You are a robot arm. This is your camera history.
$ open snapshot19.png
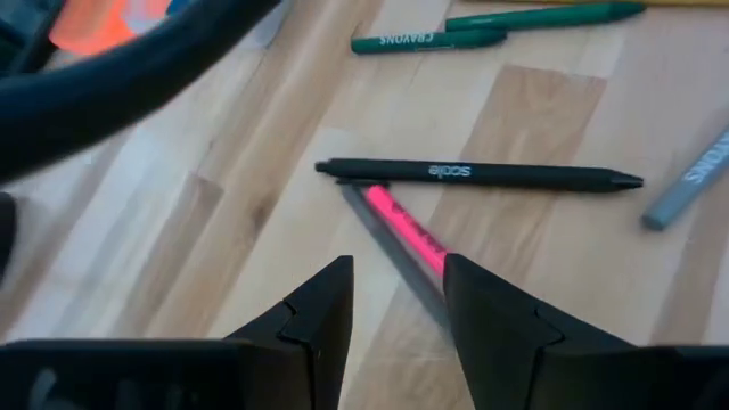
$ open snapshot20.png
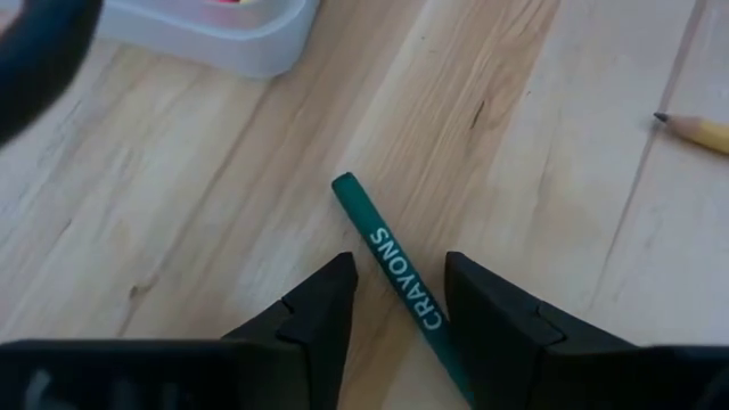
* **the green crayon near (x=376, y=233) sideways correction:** 0.8 cm to the left
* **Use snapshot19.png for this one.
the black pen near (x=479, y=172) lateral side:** Right
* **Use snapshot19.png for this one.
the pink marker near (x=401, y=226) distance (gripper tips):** 6.1 cm
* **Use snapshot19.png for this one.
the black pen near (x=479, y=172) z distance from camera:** 16.1 cm
